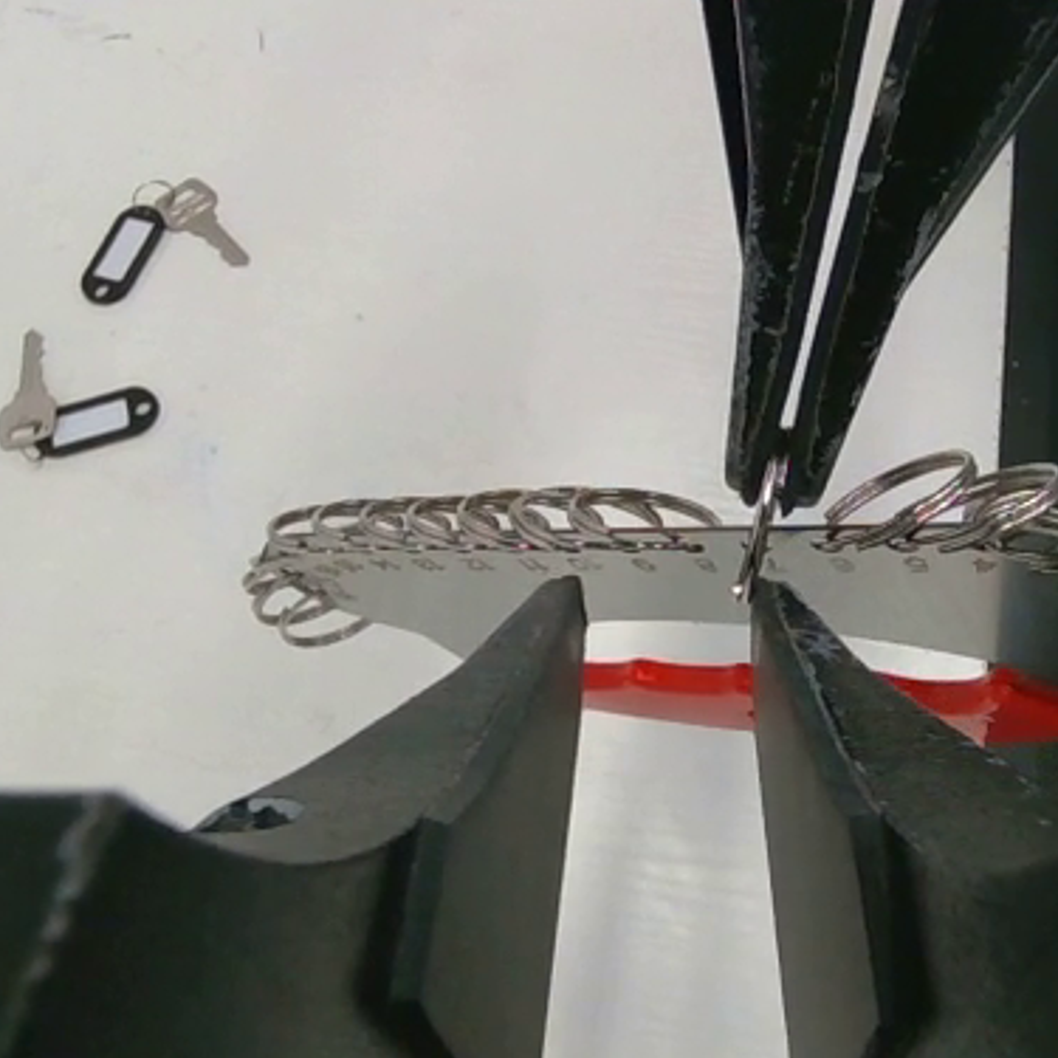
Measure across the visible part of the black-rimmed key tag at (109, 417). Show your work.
Physical size ≈ 4.3 cm
Opposite edges: (51, 434), (159, 403)
Apparent size = sqrt((159 - 51)^2 + (434 - 403)^2) = 112 px
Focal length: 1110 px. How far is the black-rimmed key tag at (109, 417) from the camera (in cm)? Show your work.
Distance from the camera = focal length * physical size / apparent size = 1110 * 4.3 / 112 = 42.6 cm
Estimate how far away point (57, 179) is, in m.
0.477
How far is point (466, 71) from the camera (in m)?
0.498
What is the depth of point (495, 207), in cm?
47.0
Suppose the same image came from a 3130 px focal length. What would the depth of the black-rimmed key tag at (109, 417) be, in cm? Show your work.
Distance from the camera = focal length * physical size / apparent size = 3130 * 4.3 / 112 = 120.2 cm
